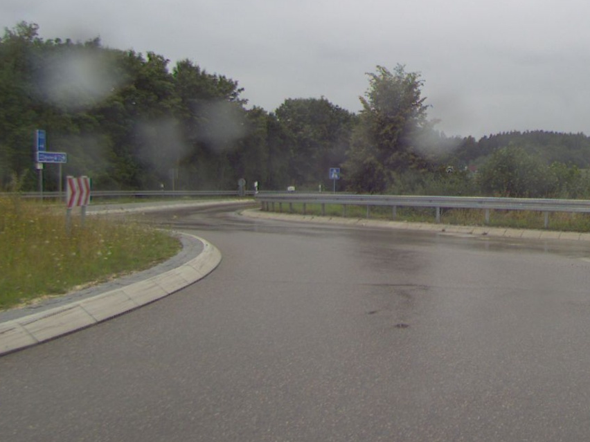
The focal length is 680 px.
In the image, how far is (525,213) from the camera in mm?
18882

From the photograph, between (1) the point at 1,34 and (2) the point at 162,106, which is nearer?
(1) the point at 1,34

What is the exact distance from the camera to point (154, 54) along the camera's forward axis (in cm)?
6315

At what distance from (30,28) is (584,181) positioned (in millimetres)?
44485

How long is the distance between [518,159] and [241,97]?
5377cm

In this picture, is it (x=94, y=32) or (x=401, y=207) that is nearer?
(x=401, y=207)

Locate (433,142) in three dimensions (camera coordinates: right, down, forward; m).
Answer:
(6.24, -3.38, 30.04)

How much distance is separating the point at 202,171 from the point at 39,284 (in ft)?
212

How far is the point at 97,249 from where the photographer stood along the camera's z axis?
33.4ft

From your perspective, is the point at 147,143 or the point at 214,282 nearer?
the point at 214,282

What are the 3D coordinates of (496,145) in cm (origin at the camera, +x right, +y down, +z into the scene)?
(724, -260, 2366)

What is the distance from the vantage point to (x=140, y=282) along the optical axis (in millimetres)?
8117

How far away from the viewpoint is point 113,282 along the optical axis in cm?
788

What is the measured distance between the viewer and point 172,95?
200 ft

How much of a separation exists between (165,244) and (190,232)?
2.11m

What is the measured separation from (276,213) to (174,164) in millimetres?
36959

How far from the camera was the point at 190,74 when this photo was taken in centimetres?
6387

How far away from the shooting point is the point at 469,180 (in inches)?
990

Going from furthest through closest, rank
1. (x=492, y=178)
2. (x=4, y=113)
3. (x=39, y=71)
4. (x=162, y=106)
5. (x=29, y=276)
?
1. (x=162, y=106)
2. (x=39, y=71)
3. (x=4, y=113)
4. (x=492, y=178)
5. (x=29, y=276)

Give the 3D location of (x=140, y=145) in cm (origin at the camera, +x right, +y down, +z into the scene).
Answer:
(-1400, -691, 6689)

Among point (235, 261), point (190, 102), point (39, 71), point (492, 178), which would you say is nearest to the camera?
point (235, 261)

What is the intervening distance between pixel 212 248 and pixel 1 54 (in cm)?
4632

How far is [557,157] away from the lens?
26.0m
